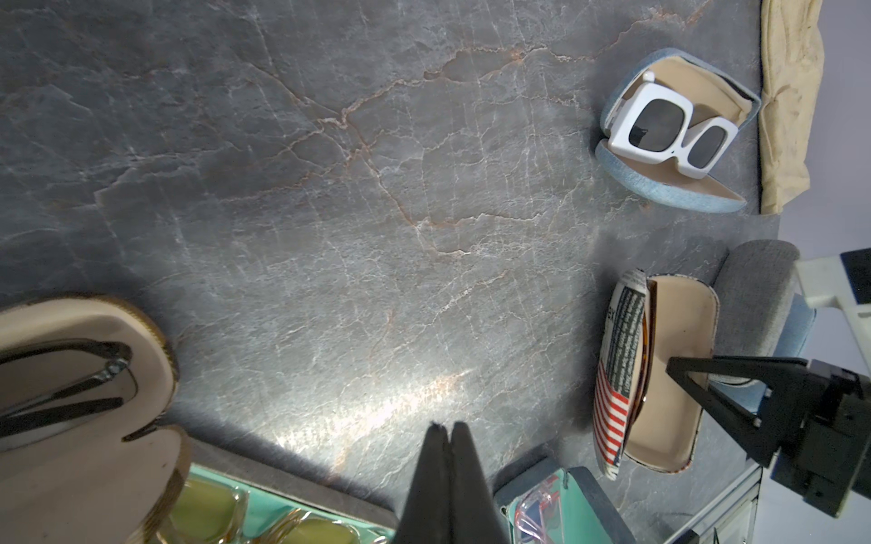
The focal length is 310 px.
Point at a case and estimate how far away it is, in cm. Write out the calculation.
Position in the image: (663, 310)
Endpoints: (637, 462), (669, 275)
Apparent size = sqrt((669 - 637)^2 + (462 - 275)^2) = 190 px
Actual size ≈ 15.5 cm
Distance from the camera = focal length * actual size / apparent size = 310 * 15.5 / 190 = 25.3 cm
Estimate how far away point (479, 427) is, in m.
0.227
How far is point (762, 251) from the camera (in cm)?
33.1
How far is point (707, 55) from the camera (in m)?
0.293
